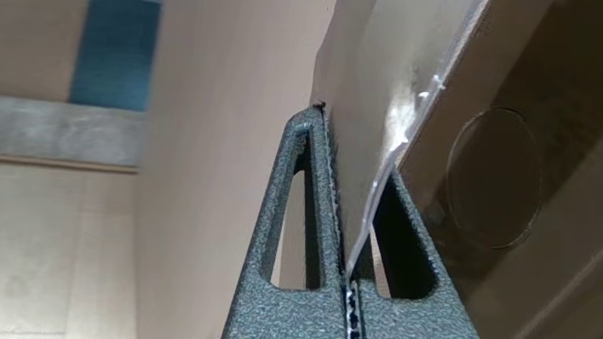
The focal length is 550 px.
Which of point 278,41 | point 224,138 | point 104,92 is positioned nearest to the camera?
point 278,41

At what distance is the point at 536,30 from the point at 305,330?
3.74 inches

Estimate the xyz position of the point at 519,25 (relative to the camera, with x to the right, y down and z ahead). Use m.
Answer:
(0.053, -0.036, 0.135)

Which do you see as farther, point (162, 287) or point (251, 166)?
point (162, 287)

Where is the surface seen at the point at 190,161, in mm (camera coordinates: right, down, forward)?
(-129, -10, 625)

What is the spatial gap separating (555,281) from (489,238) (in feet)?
0.07

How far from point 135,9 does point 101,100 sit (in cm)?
56.4

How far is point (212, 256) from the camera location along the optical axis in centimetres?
48.6

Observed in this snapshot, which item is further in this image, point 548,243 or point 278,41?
point 278,41

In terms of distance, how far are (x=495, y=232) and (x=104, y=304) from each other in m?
1.05

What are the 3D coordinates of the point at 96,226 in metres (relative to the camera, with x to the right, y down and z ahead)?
(-0.451, 0.123, 1.183)

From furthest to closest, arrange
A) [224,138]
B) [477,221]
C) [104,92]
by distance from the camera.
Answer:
[104,92], [224,138], [477,221]

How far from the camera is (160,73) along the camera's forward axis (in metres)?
1.01

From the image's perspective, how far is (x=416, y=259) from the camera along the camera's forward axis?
3.64 inches

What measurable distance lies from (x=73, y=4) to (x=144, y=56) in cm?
38.6

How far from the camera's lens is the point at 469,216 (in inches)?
5.85

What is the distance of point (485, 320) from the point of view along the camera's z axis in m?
0.14

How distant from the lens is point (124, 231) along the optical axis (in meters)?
1.20

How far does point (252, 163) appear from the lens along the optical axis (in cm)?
38.9

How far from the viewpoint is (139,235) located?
3.573 feet

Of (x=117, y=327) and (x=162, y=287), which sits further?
(x=117, y=327)

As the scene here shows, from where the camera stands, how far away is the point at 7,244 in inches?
43.09

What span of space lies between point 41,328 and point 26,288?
9.6 cm
